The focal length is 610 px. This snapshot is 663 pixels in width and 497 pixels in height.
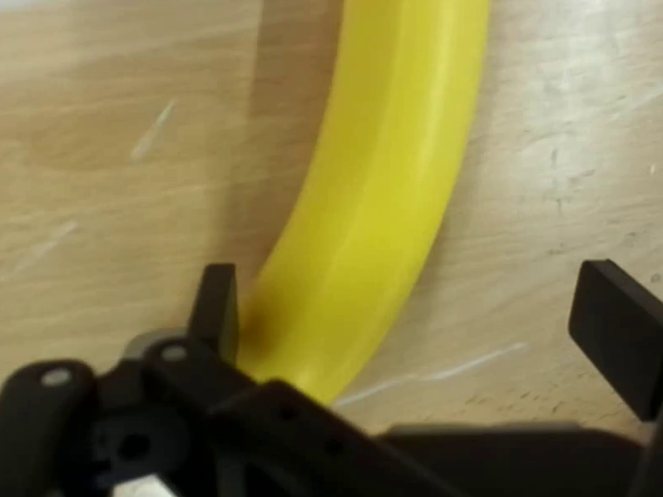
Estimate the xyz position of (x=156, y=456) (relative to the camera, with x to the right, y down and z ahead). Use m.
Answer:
(-0.031, 0.037, 0.106)

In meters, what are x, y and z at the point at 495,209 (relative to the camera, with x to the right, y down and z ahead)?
(0.048, -0.012, 0.182)

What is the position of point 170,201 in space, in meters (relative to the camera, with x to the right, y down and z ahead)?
(-0.044, -0.013, 0.164)

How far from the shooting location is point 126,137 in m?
0.16

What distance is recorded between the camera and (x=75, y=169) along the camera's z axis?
157 mm

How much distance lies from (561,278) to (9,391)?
157mm

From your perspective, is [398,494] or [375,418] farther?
[375,418]

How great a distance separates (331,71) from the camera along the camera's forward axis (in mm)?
163

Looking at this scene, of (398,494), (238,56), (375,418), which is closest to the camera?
(398,494)

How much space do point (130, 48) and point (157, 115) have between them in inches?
0.67

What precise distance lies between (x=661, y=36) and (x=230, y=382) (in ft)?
0.51

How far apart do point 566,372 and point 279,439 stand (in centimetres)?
14.9

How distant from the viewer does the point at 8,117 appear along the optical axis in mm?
151

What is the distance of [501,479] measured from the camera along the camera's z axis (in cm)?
8.4

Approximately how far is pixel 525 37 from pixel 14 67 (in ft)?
0.43

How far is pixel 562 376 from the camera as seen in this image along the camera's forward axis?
0.20m

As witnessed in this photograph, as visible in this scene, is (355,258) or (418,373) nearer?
(355,258)

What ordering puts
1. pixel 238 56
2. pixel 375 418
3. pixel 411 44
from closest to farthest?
pixel 411 44 < pixel 238 56 < pixel 375 418

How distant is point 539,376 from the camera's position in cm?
20.2

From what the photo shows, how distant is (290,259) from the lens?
142mm

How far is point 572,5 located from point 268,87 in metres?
0.09

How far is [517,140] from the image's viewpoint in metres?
0.18

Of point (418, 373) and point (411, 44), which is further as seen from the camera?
point (418, 373)
